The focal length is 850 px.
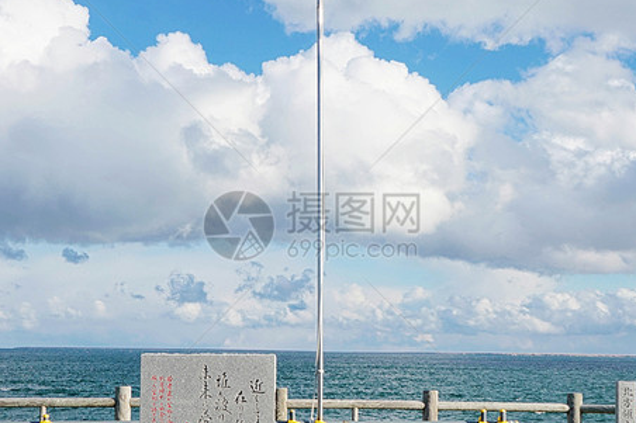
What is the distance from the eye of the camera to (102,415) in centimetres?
4323

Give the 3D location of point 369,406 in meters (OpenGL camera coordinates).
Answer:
(0.73, -2.80, -12.04)

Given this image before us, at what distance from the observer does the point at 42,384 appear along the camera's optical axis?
6641 cm

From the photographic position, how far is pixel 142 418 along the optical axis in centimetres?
939

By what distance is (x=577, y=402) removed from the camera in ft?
39.9

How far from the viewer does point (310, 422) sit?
417 inches

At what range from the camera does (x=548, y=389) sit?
6948 centimetres

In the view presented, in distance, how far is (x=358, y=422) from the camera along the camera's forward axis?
11108 mm

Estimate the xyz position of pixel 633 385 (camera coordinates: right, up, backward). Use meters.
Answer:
(4.14, -2.30, -11.11)

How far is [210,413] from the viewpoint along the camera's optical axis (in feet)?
31.0

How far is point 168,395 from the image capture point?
31.1 feet
